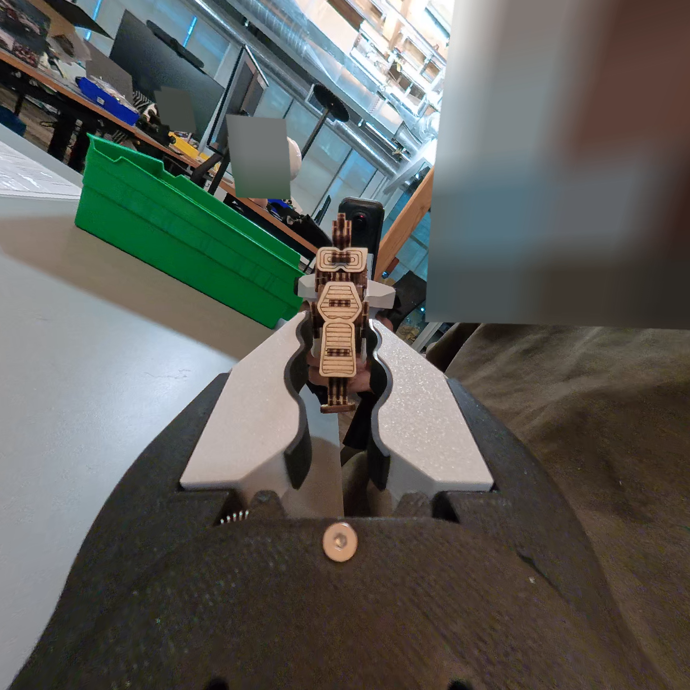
- Find how much deeper the green bin at pixel (179, 231) is than the grey table at pixel (93, 373) in this image.
- 170 mm
- Distance of the small layered wooden model at pixel (337, 309) from the lens?
- 125 mm
- Under 2000 mm from the camera, point (175, 56)?
- no
